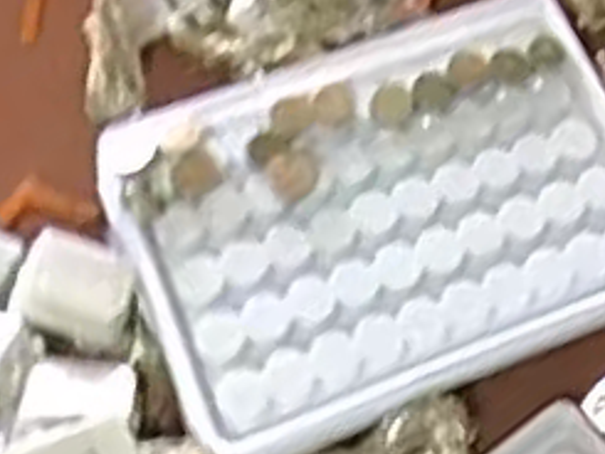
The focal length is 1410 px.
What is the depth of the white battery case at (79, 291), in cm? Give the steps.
Edges: (18, 271), (134, 312)
Actual size: about 3.0 cm
Size in the image = sqrt((134 - 18)^2 + (312 - 271)^2) = 123 px
Distance from the camera = focal length * actual size / size in the image = 1410 * 3.0 / 123 = 34.4 cm
